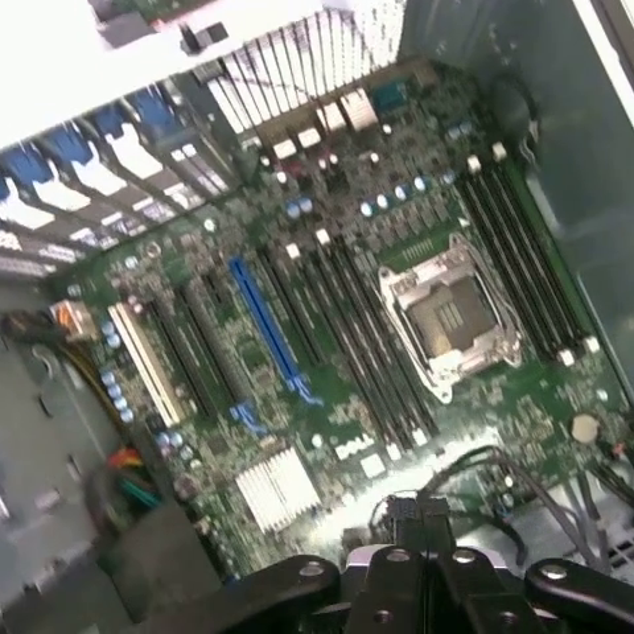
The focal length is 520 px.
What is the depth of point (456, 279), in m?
0.36
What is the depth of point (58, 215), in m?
0.27
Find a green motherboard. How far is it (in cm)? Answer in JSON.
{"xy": [365, 317], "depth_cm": 36.1}
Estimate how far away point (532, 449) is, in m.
0.37
